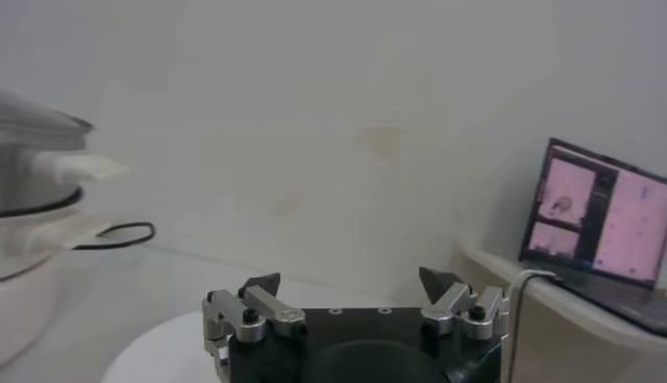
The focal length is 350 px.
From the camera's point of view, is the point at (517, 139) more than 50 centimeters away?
Yes.
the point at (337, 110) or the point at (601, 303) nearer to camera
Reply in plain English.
the point at (601, 303)
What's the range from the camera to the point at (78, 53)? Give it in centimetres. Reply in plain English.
Roughly 60.3 centimeters from the viewpoint.
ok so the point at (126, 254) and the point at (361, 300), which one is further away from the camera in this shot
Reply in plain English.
The more distant is the point at (361, 300).
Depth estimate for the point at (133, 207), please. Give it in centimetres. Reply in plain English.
Looks like 63.7 centimeters.
